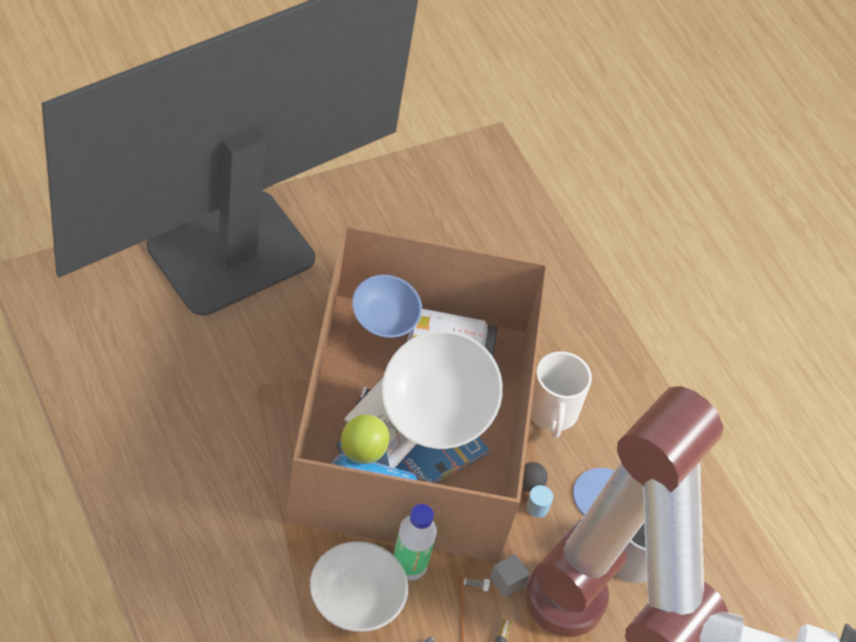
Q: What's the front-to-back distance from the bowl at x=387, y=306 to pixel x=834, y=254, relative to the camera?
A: Around 1.47 m, I think.
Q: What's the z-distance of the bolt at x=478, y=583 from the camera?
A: 2.28 m.
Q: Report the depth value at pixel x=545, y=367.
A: Roughly 2.44 m from the viewpoint.
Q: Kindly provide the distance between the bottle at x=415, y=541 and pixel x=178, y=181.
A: It comes to 0.60 m.
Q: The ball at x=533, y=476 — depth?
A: That's 2.36 m.
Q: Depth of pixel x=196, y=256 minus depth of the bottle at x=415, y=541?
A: Looks like 0.34 m.
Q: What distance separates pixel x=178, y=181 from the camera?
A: About 2.34 m.
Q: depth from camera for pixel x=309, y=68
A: The depth is 2.32 m.
